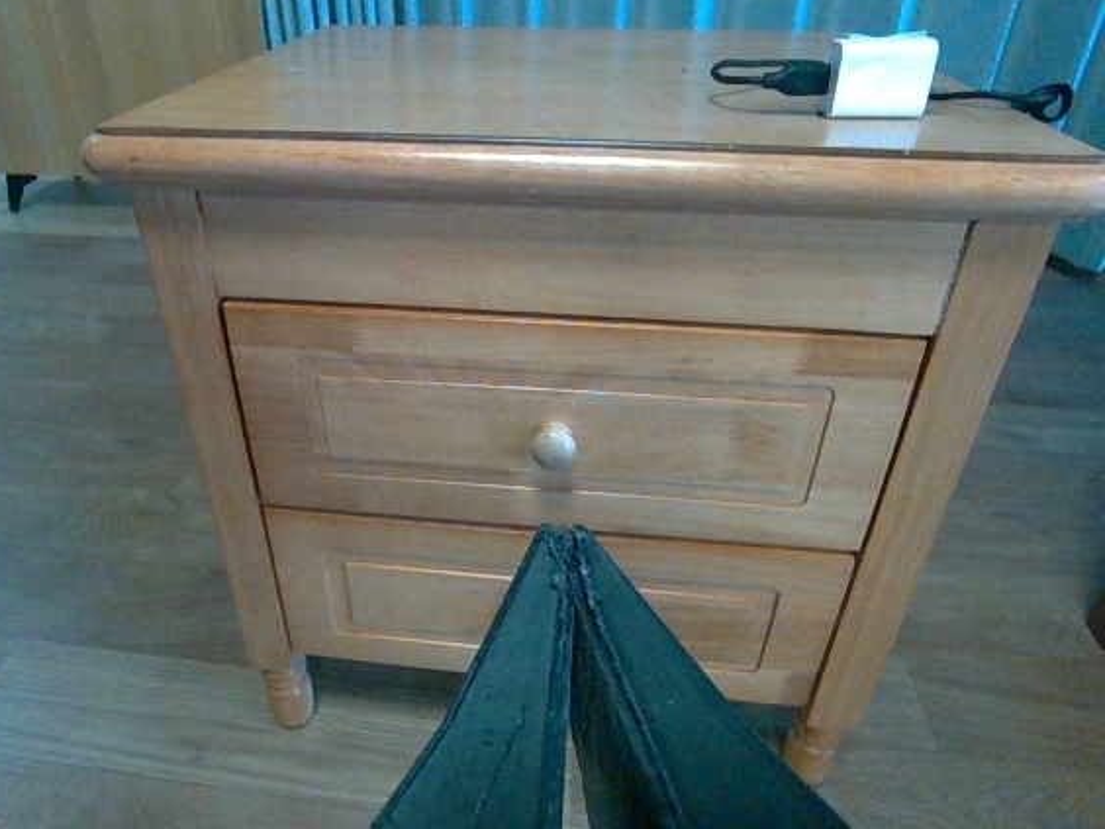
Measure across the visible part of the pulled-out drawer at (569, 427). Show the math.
Physical size ≈ 37.0 cm
Edge pixels: (244, 409), (891, 445)
Size in pixels = √((891 - 244)² + (445 - 409)²) = 648 px
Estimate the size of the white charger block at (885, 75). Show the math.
Physical size ≈ 5.2 cm
Edge pixels: (831, 75), (933, 75)
Size in pixels = 933 - 831 = 102 px
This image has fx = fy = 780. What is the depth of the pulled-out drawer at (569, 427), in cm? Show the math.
Depth = focal length · physical size / size in pixels = 780 · 37.0 / 648 = 44.5 cm
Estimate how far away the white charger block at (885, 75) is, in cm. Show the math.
Depth = focal length · physical size / size in pixels = 780 · 5.2 / 102 = 39.8 cm
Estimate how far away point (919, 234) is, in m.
0.362
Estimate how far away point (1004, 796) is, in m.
0.602
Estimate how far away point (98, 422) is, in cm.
106.3
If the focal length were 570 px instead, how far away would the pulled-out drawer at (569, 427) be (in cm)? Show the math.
Depth = focal length · physical size / size in pixels = 570 · 37.0 / 648 = 32.5 cm
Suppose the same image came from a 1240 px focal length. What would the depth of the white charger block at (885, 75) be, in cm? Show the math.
Depth = focal length · physical size / size in pixels = 1240 · 5.2 / 102 = 63.2 cm
